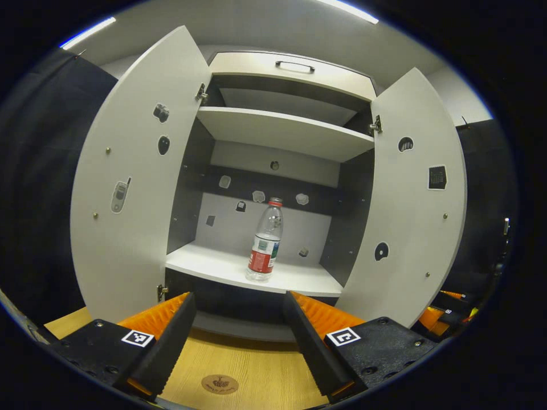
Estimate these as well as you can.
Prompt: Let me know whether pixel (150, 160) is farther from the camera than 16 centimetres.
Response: Yes

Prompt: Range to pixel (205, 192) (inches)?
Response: Pixel (205, 192) sits about 25.4 inches away.

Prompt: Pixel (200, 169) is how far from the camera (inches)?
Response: Its depth is about 22.2 inches.

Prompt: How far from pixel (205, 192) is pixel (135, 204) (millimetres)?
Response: It's about 416 millimetres.

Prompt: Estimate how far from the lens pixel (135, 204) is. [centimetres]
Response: 23.4 centimetres or so.

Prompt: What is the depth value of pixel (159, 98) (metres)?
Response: It's roughly 0.218 metres from the lens.

